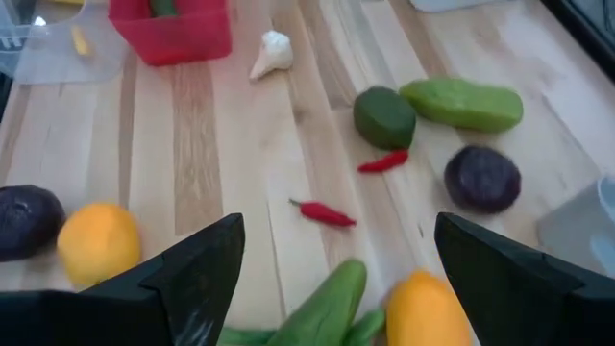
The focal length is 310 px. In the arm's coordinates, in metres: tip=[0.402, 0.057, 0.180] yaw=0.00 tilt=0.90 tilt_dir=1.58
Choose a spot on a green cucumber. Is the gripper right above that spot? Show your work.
Green cucumber: pixel (322, 308)
Spot straight below the gripper: (329, 298)
Offset right in the picture: about -0.005 m
Offset up in the picture: about -0.007 m
Picture right, in the arm's axes = (cos(yaw), sin(yaw)) = (cos(0.00), sin(0.00)) = (1.000, 0.000)
Picture up, in the arm's axes = (-sin(yaw), cos(yaw)) = (0.000, 1.000)
Move = offset right * picture right + offset up * picture up = -0.005 * (1.000, 0.000) + (-0.007) * (0.000, 1.000) = (-0.005, -0.007) m
Goal = tip + move = (0.402, 0.057) + (-0.005, -0.007) = (0.397, 0.050) m
Distance to move = sqrt((-0.005)^2 + (-0.007)^2) = 0.009 m
Lined up (within 0.02 m)? 0.009 < 0.02, so yes
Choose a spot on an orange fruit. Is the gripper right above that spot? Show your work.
Orange fruit: pixel (422, 312)
Spot straight below the gripper: (329, 298)
Offset right in the picture: about 0.064 m
Offset up in the picture: about -0.012 m
Picture right, in the arm's axes = (cos(yaw), sin(yaw)) = (cos(0.00), sin(0.00)) = (1.000, 0.000)
Picture up, in the arm's axes = (-sin(yaw), cos(yaw)) = (0.000, 1.000)
Move = offset right * picture right + offset up * picture up = 0.064 * (1.000, 0.000) + (-0.012) * (0.000, 1.000) = (0.064, -0.012) m
Goal = tip + move = (0.402, 0.057) + (0.064, -0.012) = (0.466, 0.045) m
Distance to move = sqrt(0.064^2 + (-0.012)^2) = 0.065 m
Lined up (within 0.02 m)? 0.065 >= 0.02, so no
